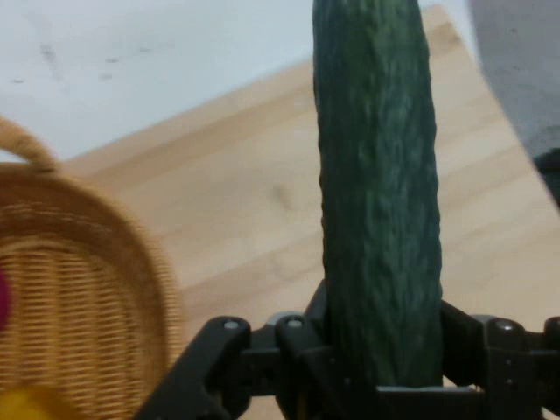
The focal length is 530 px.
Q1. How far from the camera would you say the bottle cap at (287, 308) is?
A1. I don't see any bottle cap in this image.

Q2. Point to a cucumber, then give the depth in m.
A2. (378, 193), 0.133 m

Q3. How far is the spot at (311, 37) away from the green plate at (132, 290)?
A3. This photo doesn't show any green plate.

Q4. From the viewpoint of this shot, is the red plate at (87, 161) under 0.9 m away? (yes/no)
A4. There isn't a red plate in this view.

